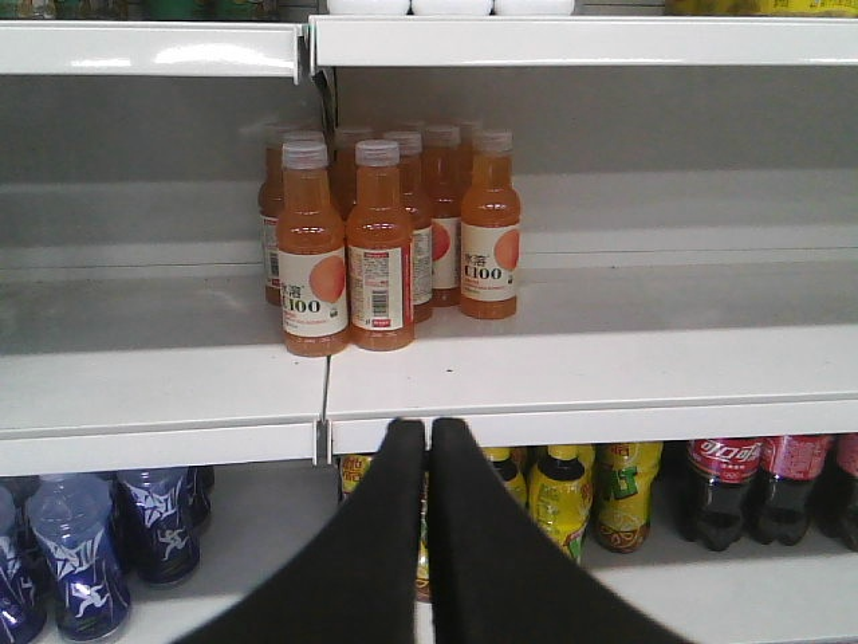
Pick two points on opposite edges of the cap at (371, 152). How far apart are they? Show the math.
True size ≈ 3.8 cm
Opposite edges: (355, 152), (398, 152)
Size in pixels = 398 - 355 = 43 px
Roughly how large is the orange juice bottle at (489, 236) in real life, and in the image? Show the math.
True size ≈ 19.7 cm
Opposite edges: (489, 318), (491, 130)
Size in pixels = √((491 - 489)² + (318 - 130)²) = 188 px
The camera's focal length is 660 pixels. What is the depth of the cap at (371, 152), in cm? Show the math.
Distance = focal length · true size / size in pixels = 660 · 3.8 / 43 = 58.3 cm
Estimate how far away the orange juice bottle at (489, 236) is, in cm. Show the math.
Distance = focal length · true size / size in pixels = 660 · 19.7 / 188 = 69.2 cm
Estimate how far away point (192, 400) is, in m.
0.567
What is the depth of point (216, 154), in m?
0.793
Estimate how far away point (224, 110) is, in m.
0.776
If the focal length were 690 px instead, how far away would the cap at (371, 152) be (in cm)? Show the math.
Distance = focal length · true size / size in pixels = 690 · 3.8 / 43 = 61.0 cm
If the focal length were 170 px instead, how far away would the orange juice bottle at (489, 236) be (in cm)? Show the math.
Distance = focal length · true size / size in pixels = 170 · 19.7 / 188 = 17.8 cm
